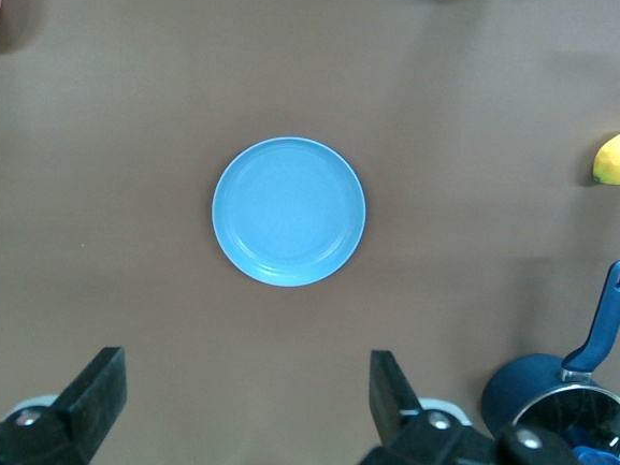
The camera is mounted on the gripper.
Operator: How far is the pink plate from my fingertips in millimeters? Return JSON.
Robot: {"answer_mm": null}
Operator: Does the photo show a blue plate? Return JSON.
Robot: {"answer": true}
